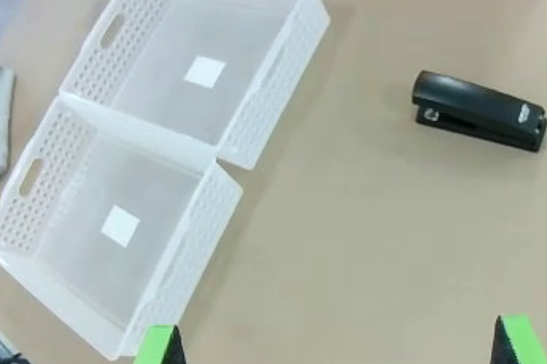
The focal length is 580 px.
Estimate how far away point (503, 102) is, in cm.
46.5
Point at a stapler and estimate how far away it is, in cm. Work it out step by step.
Pixel: (481, 112)
Edges: (413, 94), (545, 127)
Span in the image = √((545 − 413)² + (127 − 94)²) = 136 px
Physical span ≈ 11.7 cm
Depth = focal length × physical span ÷ span in the image = 580 × 11.7 ÷ 136 = 49.9 cm
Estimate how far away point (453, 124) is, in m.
0.510
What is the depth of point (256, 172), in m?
0.590
